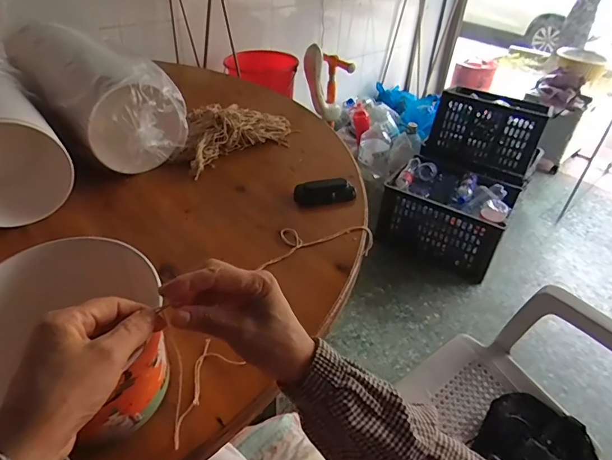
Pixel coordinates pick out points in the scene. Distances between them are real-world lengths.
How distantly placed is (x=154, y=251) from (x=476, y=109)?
1.56 m

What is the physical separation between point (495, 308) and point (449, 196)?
47.5 cm

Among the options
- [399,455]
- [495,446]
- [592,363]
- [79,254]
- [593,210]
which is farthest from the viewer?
[593,210]

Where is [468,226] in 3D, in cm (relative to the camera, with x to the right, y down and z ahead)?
(61.9, -1.4, 159.2)

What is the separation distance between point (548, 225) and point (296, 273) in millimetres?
1863

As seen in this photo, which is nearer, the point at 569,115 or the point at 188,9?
the point at 188,9

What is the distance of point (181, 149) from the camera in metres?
0.79

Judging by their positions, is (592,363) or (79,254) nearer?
(79,254)

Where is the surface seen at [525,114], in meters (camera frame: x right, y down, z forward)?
(0.896, -0.469, 1.705)

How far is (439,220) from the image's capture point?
5.381 feet

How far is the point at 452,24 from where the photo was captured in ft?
8.28

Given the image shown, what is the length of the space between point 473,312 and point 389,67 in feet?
5.91

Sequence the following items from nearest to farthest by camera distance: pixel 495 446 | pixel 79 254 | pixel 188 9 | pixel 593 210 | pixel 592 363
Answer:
pixel 79 254, pixel 495 446, pixel 592 363, pixel 188 9, pixel 593 210

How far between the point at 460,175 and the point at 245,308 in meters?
1.65

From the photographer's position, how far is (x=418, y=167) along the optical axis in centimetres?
174.9

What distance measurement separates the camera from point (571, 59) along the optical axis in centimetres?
207.0

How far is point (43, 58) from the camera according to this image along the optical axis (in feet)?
2.62

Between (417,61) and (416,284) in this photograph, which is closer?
(416,284)

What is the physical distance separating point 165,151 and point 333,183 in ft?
1.04

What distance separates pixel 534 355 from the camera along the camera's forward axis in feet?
4.69

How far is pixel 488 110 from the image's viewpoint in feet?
5.67

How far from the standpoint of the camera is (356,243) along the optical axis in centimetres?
65.1

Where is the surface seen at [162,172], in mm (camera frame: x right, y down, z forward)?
(-267, -107, 782)
